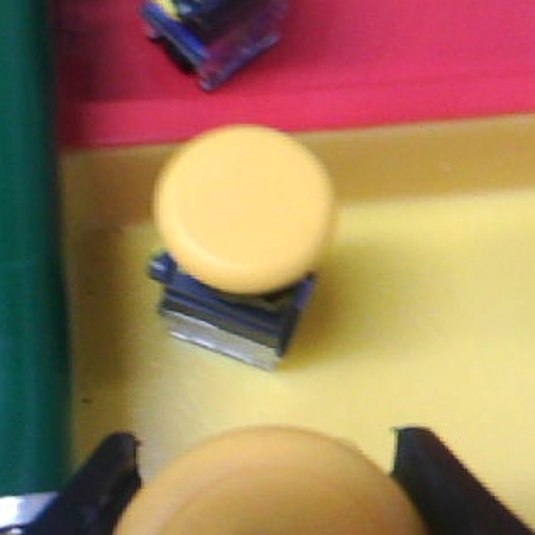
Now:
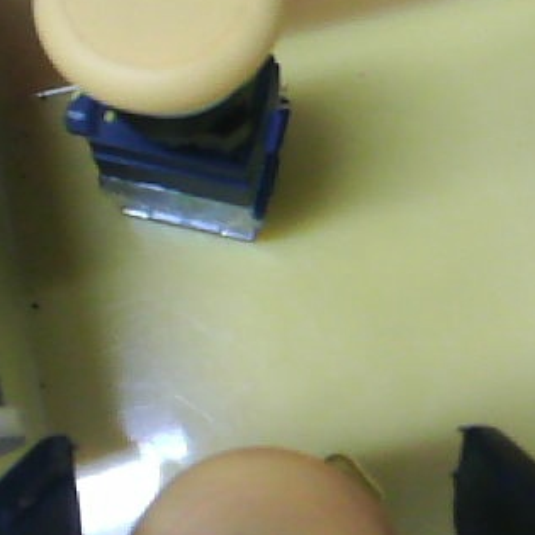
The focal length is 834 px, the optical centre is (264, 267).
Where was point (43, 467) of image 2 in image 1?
on the gripper
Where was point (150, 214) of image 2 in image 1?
[190, 338]
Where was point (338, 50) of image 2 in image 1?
[354, 225]
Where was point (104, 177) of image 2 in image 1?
[165, 309]
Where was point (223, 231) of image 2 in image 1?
[247, 359]
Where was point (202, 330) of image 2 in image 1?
hidden
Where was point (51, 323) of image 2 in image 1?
[99, 415]
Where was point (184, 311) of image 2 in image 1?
[206, 420]
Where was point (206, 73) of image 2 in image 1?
[275, 271]
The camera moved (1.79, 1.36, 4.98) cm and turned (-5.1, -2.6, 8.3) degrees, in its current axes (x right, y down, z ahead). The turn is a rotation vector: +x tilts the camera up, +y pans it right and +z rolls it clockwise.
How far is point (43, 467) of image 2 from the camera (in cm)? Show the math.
In image 1: it moves with the camera, so can't triangulate
Depth by eye ≈ 10.0 cm
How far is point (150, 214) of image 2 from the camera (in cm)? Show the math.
In image 1: (190, 338)
Lens distortion: small
With the camera's turn undone = (190, 338) rotated by (5.1, 2.6, -8.3) degrees = (234, 271)
Parallax in x = 234 - 150 = 84 px
Pixels from centre = 234 - 264 = -30 px
Depth = (focal length × move right - pixels from centre × move ahead) / parallax = (834 × 1.79 - (-30) × 4.98) / 84 = (1492.86 - (-149.4)) / 84 = 1642.26 / 84 = 19.6 cm
